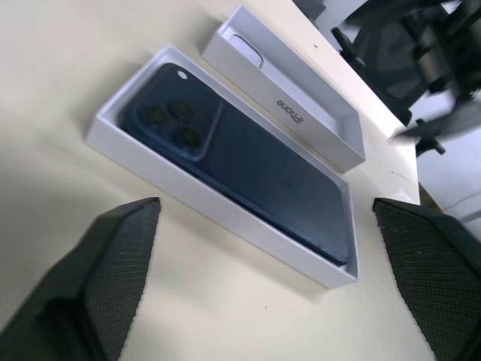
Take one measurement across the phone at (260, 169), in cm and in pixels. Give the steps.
Real size ≈ 16.2 cm
Endpoints: (139, 90), (344, 224)
Size in pixels = √((344 - 139)² + (224 - 90)²) = 245 px
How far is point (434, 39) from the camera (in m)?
0.18
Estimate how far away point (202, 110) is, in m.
0.18
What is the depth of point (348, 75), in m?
0.54
